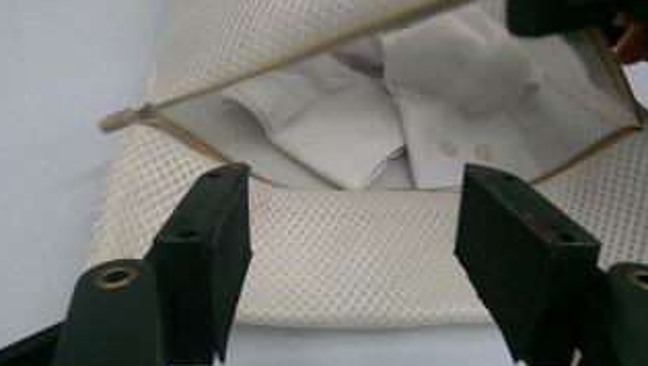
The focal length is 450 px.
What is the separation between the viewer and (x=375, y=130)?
0.248m

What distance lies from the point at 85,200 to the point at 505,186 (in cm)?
18.1

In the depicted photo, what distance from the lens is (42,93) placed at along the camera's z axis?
24.6 cm

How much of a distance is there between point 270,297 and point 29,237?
4.13 inches

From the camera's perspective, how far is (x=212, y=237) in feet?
0.238

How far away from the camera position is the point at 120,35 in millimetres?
298

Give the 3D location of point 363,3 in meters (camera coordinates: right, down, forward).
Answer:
(0.015, -0.071, 0.176)

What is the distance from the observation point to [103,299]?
0.198 ft

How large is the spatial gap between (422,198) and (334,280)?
0.069 m

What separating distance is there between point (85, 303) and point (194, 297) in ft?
0.053

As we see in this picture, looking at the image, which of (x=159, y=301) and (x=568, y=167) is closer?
(x=159, y=301)

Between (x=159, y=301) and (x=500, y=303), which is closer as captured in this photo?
(x=159, y=301)

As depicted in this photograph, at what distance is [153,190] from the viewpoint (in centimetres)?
17.2

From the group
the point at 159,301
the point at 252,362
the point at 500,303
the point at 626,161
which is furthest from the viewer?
the point at 626,161

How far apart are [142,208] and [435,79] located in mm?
167

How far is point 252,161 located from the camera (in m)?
0.227

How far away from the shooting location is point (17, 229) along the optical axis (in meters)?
0.184

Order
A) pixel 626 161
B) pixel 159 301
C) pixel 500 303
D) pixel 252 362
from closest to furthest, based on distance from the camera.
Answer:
pixel 159 301 < pixel 500 303 < pixel 252 362 < pixel 626 161

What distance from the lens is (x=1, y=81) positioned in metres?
0.250

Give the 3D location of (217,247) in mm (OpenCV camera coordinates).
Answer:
(-18, 11, 73)

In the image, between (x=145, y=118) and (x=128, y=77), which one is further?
(x=128, y=77)

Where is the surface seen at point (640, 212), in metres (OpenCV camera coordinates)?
(0.139, 0.013, 0.198)

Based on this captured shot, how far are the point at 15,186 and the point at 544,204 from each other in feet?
0.709
